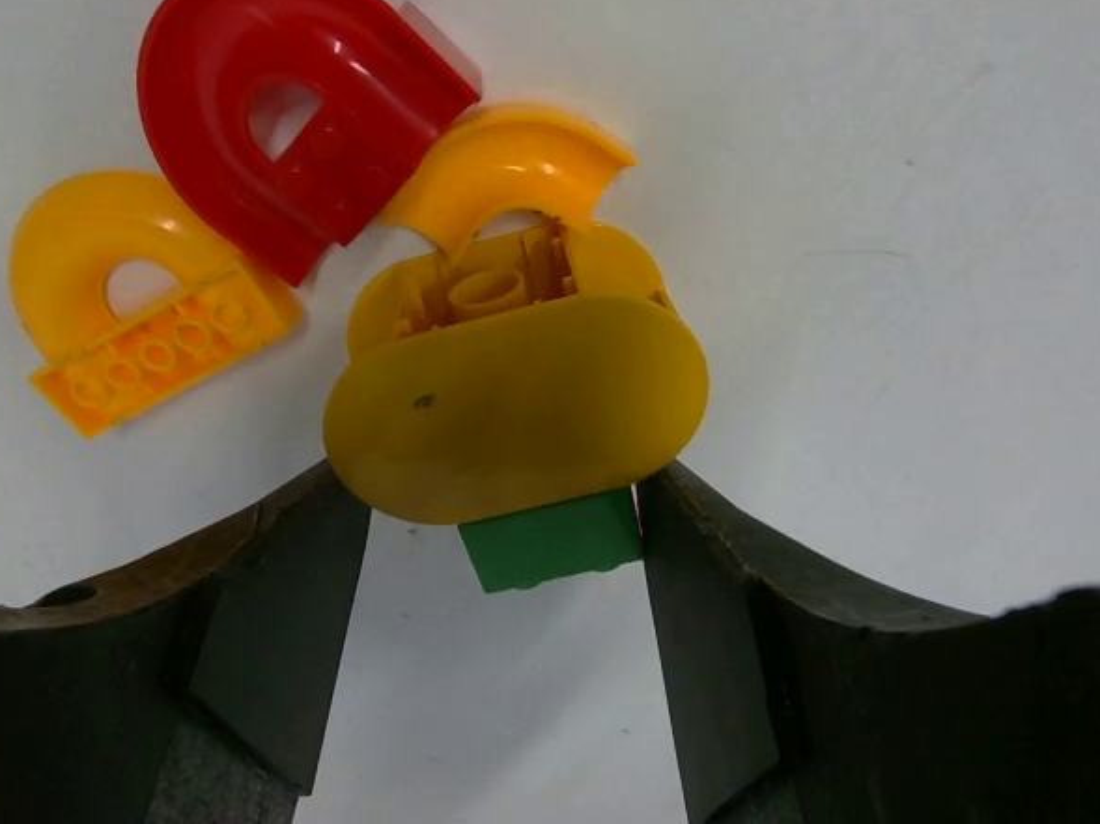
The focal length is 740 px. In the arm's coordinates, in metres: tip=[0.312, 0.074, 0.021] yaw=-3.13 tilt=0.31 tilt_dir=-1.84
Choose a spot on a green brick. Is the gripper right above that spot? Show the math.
Green brick: pixel (538, 544)
Going straight down, the gripper lands at: (500, 462)
Offset right in the image ≈ 0.006 m
Offset up in the image ≈ -0.002 m
Image right, in the arm's axes = (cos(yaw), sin(yaw)) = (cos(-3.13), sin(-3.13)) = (-1.000, -0.012)
Image up, in the arm's axes = (-sin(yaw), cos(yaw)) = (0.012, -1.000)
Move = offset right × image right + offset up × image up = 0.006 × (-1.000, -0.012) + (-0.002) × (0.012, -1.000) = (-0.006, 0.002) m
Target = tip + move = (0.312, 0.074) + (-0.006, 0.002) = (0.306, 0.076) m
Length of the move = √((-0.006)² + 0.002²) = 0.006 m
Lined up (within 0.02 m)? 0.006 < 0.02, so yes
